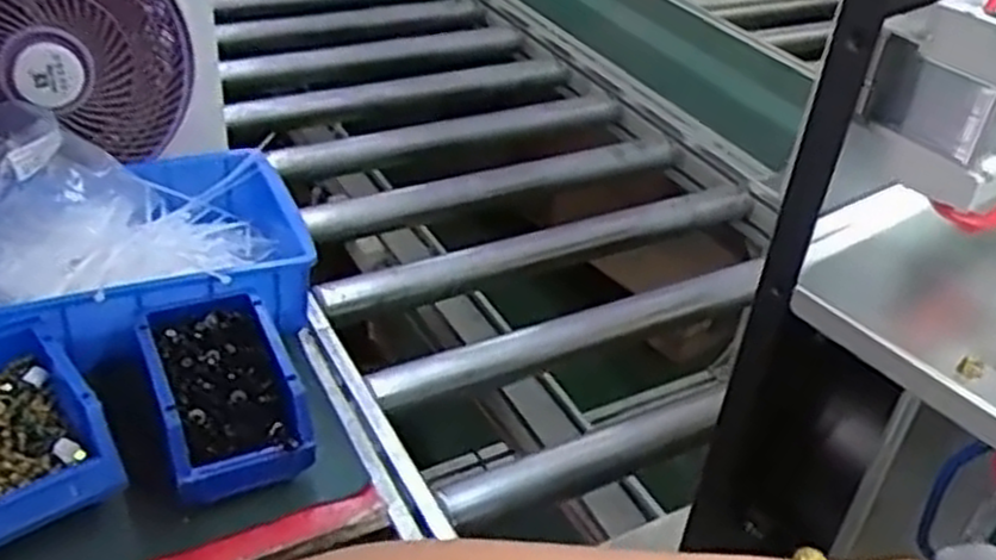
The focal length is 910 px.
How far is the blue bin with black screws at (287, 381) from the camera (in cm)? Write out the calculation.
Edges: (202, 298), (251, 491)
Real size ~ 15.2 cm
Apparent size = sqrt((251 - 202)**2 + (491 - 298)**2) = 199 px
Distance = focal length * real size / apparent size = 910 * 15.2 / 199 = 69.5 cm
